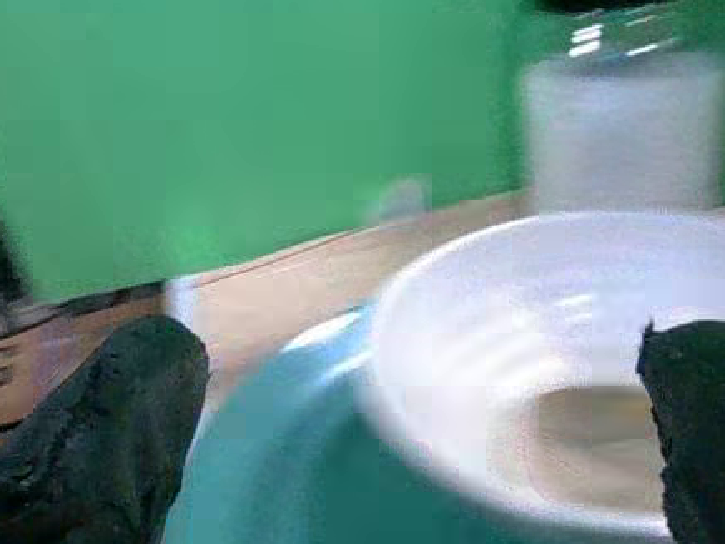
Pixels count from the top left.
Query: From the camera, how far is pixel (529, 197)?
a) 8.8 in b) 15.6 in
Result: b
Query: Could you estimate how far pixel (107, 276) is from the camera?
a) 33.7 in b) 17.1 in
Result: b
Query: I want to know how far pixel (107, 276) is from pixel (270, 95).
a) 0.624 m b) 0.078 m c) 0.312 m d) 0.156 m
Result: d
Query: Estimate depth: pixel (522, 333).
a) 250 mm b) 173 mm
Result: a
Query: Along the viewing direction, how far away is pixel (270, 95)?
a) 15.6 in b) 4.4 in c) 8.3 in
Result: a
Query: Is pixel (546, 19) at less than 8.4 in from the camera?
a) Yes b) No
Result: b
